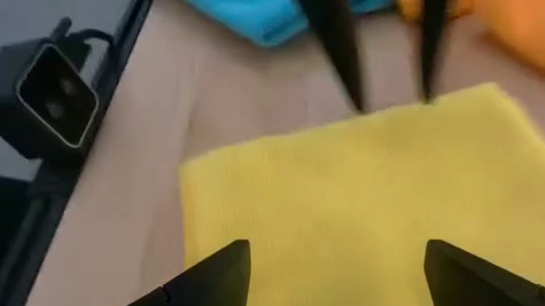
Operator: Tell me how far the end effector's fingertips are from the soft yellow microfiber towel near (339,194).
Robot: 0.062 m.
